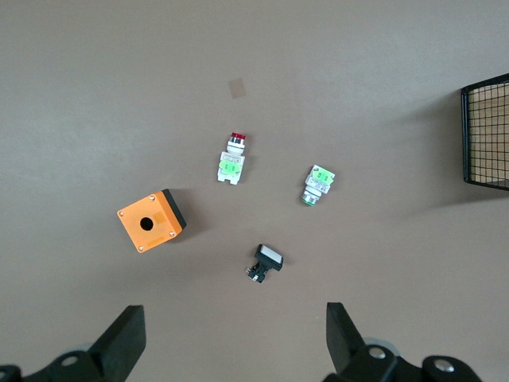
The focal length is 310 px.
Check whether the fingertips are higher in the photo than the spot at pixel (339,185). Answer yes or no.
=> No
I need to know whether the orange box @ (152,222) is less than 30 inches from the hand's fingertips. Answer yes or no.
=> Yes
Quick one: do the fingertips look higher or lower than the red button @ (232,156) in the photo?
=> Lower
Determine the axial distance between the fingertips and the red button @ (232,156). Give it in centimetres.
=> 34.8
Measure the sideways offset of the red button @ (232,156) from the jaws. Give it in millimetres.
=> 30 to the left
